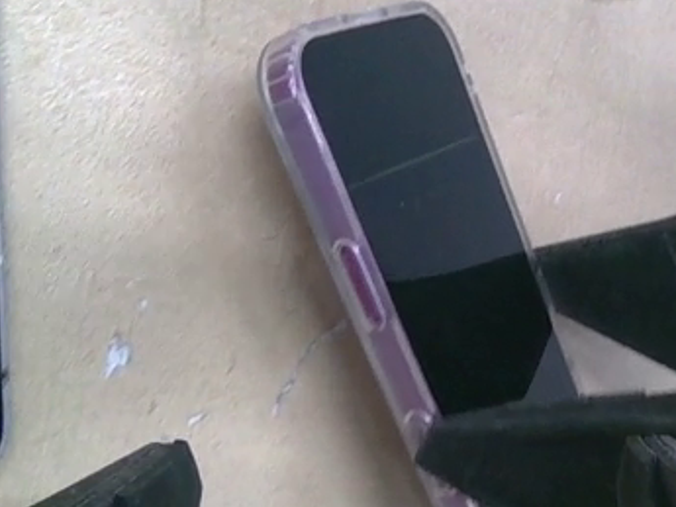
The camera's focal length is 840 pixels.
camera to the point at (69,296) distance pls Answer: 18.3 cm
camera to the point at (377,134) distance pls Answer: 19.3 cm
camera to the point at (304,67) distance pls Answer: 18.0 cm
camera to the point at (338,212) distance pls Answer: 18.2 cm
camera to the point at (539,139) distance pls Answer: 25.1 cm
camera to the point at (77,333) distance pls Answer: 18.3 cm
